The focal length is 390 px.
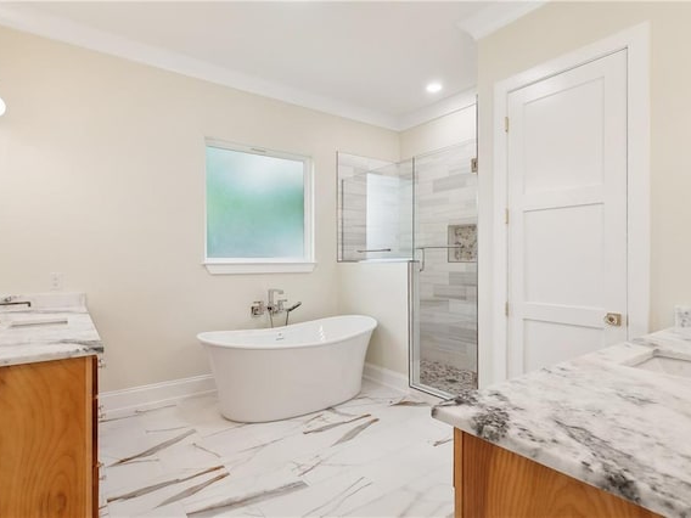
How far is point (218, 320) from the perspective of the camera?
130 inches

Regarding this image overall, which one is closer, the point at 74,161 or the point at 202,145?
the point at 74,161

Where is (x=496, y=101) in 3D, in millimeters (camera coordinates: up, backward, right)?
(1005, -2513, 965)

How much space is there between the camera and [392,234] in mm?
4146

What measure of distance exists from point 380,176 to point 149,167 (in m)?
2.24

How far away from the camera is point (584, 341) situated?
2.11 m

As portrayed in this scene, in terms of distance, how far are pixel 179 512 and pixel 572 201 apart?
2.46 metres

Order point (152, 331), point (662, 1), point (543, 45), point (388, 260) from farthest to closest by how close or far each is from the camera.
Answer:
1. point (388, 260)
2. point (152, 331)
3. point (543, 45)
4. point (662, 1)

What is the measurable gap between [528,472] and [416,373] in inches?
109

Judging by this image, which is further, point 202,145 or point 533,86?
point 202,145

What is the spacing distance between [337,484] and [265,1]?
2.82 meters

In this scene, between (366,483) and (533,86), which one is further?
(533,86)

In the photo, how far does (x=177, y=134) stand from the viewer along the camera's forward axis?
3.10m

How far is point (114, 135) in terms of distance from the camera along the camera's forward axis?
2.84 m

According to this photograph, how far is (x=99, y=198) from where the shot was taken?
9.12 ft

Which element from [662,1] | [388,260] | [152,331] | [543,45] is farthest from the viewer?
[388,260]

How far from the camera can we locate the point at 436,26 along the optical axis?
8.91 feet

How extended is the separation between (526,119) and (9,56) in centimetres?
325

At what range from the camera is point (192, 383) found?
3.15 meters

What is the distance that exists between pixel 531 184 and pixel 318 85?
218 cm

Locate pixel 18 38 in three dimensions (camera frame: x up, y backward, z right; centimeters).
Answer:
(142, -251, -211)

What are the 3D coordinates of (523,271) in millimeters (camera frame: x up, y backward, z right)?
(-77, -2370, 1071)

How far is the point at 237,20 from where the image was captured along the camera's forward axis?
262cm
